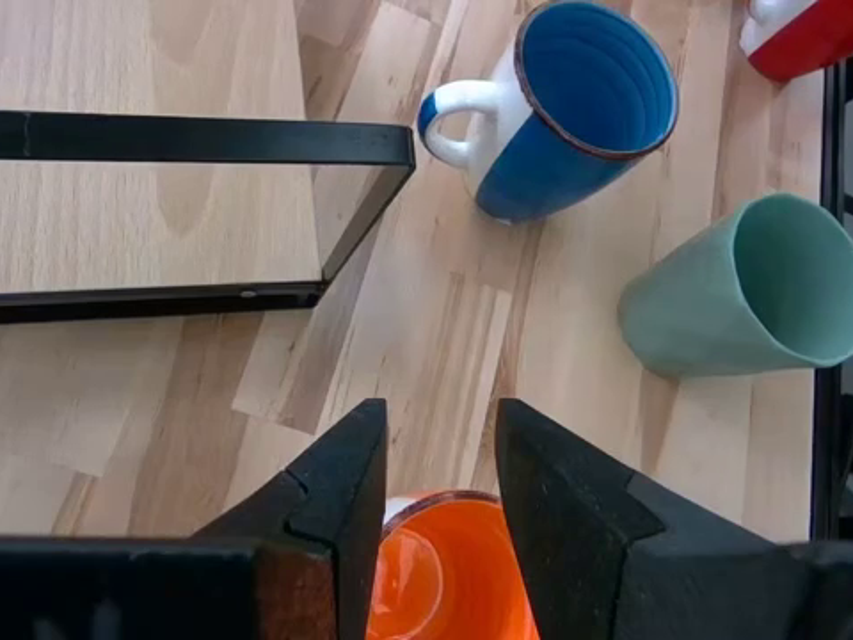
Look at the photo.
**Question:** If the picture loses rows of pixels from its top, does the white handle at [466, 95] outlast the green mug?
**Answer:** No.

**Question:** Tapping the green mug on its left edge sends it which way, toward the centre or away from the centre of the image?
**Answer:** Away from the centre.

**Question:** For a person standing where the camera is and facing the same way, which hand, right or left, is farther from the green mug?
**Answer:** Left.

